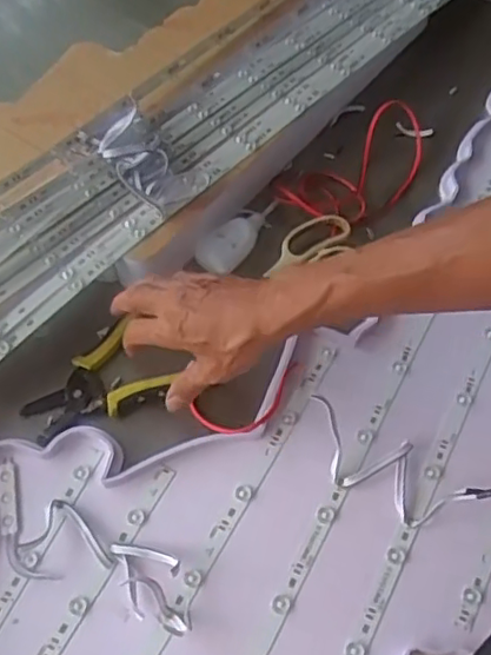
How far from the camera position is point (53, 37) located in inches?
36.48

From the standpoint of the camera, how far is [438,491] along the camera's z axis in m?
0.563

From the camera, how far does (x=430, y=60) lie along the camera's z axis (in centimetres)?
85.7

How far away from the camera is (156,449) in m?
0.589

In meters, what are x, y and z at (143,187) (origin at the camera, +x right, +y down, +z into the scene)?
(-0.100, -0.135, 0.675)

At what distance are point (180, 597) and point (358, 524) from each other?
0.490 feet

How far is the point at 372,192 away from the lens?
808 millimetres

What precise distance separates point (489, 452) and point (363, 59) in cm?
46.8

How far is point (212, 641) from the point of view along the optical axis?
0.494m

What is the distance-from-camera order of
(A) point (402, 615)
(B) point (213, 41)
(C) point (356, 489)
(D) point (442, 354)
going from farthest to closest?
(B) point (213, 41) > (D) point (442, 354) > (C) point (356, 489) > (A) point (402, 615)

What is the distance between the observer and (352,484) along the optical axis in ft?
1.834

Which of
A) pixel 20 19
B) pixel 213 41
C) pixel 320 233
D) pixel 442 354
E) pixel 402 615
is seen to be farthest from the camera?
pixel 20 19

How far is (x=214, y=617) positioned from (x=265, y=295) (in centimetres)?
24.1

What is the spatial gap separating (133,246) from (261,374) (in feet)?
0.553

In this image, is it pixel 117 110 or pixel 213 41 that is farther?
pixel 213 41

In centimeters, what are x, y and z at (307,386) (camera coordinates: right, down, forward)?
(5.5, 5.4, 61.7)

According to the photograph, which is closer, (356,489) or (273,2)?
(356,489)

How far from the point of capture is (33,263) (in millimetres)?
626

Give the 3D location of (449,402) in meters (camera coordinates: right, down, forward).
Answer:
(0.179, 0.066, 0.610)

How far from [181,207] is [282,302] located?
220 millimetres

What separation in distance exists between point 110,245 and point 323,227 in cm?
21.9

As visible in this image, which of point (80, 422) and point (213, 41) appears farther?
point (213, 41)

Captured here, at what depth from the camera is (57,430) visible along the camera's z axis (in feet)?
1.917
